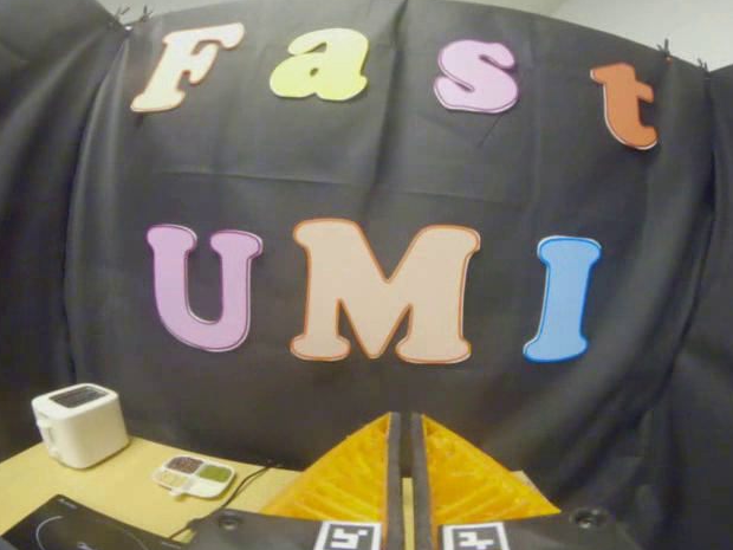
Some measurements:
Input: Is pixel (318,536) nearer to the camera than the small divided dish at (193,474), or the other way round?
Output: Pixel (318,536).
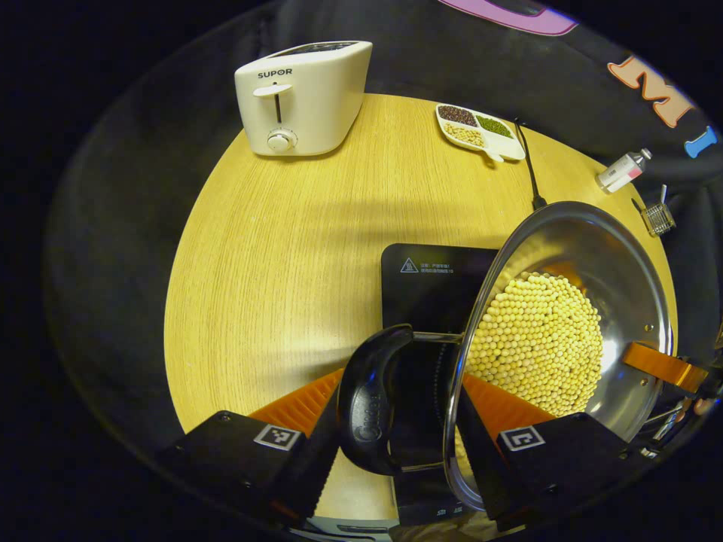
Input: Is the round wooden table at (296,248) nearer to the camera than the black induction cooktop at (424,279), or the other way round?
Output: The black induction cooktop.
